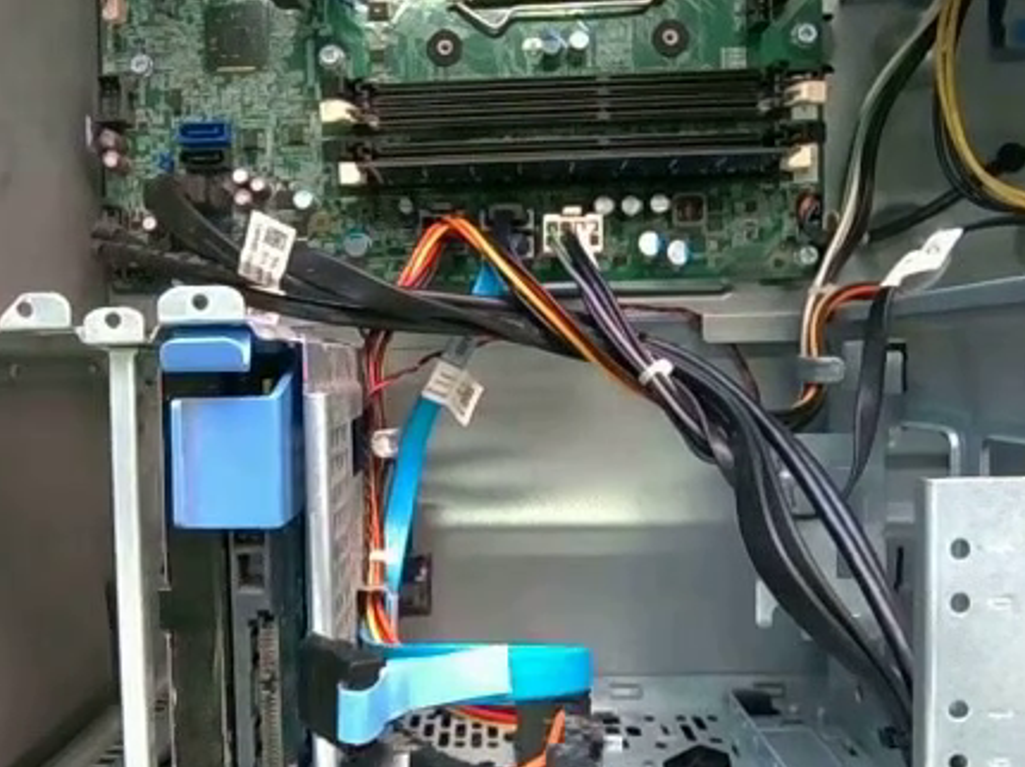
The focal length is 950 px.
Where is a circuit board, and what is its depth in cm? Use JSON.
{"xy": [199, 53], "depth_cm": 32.4}
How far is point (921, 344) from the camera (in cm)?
24.5
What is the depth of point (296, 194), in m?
0.320
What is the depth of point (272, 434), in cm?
18.8
